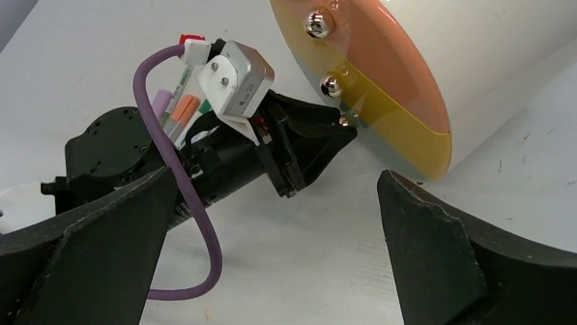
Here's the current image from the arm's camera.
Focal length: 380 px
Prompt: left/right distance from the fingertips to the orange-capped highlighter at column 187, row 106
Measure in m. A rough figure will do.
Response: My estimate is 0.14 metres left.

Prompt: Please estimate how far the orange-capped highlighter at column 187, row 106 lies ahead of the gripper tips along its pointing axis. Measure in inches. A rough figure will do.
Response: Around 11 inches to go.

